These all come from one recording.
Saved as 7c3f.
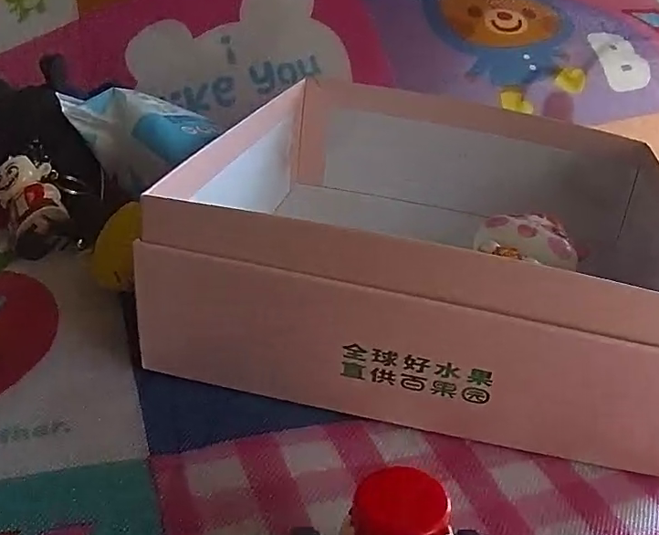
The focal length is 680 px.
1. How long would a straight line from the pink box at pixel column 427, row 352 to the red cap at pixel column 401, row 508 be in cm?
About 9.1 centimeters
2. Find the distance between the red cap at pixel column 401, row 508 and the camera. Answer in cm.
About 12.1 centimeters
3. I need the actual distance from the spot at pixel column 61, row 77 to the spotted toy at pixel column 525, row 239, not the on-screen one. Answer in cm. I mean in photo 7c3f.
About 25.9 centimeters
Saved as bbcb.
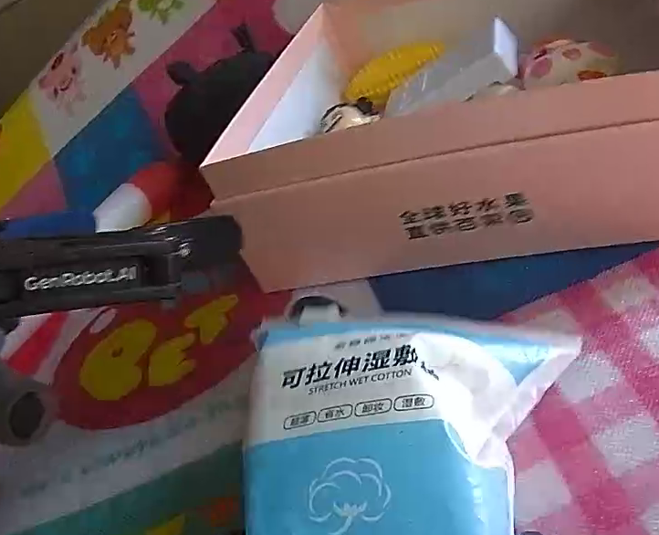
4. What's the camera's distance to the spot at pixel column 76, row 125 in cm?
About 54.6 centimeters
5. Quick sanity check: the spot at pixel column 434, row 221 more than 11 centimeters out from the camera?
Yes
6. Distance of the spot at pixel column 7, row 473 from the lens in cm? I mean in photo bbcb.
About 27.9 centimeters
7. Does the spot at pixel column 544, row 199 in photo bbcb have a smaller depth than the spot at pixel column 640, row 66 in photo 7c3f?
Yes
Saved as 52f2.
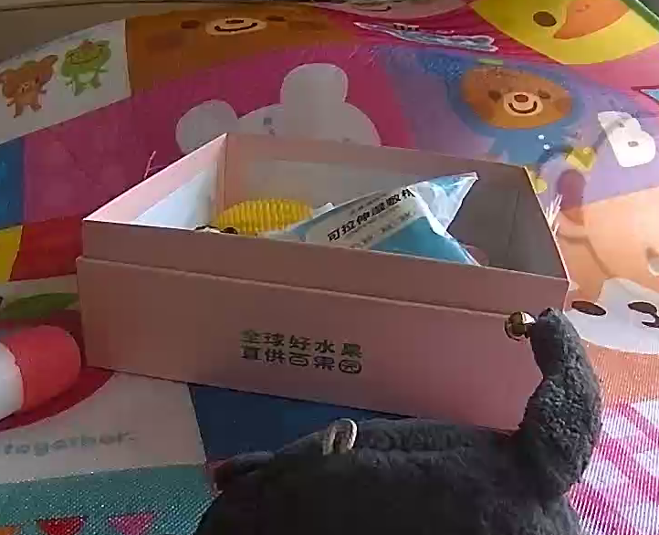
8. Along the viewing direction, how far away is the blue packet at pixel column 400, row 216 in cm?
About 30.1 centimeters
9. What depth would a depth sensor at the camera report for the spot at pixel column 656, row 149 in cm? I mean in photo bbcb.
About 20.9 centimeters
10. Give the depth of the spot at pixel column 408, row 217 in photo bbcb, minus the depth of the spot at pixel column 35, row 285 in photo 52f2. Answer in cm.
-12.1 centimeters
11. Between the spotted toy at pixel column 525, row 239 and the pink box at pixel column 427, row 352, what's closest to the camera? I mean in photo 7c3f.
The pink box
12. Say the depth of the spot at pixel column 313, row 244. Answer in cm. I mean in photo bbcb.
About 27.6 centimeters
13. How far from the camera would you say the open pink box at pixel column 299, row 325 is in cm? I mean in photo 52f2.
About 26.2 centimeters
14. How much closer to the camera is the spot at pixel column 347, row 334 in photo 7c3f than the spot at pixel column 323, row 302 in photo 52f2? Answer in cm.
4.6 centimeters
